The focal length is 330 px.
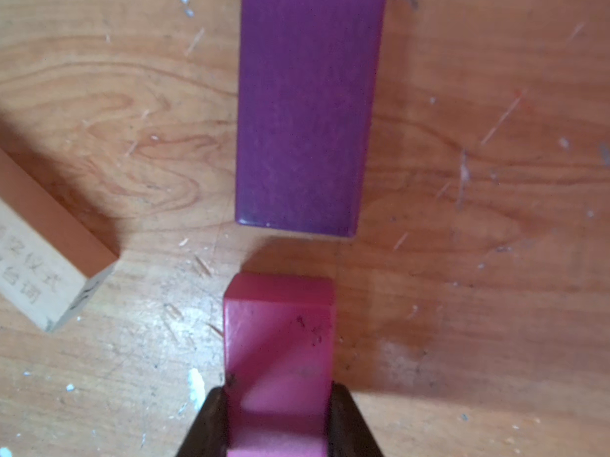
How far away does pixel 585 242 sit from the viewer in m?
0.089

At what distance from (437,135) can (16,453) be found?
0.188m

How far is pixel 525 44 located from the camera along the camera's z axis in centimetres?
7.7

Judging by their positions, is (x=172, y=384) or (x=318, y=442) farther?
(x=172, y=384)

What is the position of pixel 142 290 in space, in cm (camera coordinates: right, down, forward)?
(-5.2, 1.8, 10.3)

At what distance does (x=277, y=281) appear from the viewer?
92 mm

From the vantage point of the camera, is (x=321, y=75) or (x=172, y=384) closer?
(x=321, y=75)

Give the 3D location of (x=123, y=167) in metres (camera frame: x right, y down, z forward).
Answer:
(-0.053, -0.017, 0.092)

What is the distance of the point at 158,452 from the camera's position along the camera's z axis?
12.1cm

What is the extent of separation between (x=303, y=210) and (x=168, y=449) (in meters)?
0.103

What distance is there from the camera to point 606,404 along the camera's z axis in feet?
0.329

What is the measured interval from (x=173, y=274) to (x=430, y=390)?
0.276 ft

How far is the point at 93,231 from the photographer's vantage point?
0.098 metres

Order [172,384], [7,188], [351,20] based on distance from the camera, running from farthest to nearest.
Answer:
[172,384] → [7,188] → [351,20]

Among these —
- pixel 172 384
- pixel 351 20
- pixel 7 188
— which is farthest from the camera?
pixel 172 384

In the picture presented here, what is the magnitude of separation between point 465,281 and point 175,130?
8.8cm

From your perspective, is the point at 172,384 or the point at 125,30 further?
the point at 172,384

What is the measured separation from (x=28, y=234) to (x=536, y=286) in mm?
136

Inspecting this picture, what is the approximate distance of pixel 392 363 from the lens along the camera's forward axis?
0.102 m

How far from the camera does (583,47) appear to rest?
77 mm

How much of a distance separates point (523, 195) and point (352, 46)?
0.181 ft

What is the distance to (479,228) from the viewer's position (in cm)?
8.9

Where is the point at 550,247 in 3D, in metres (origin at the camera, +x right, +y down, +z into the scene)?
(0.062, 0.004, 0.089)
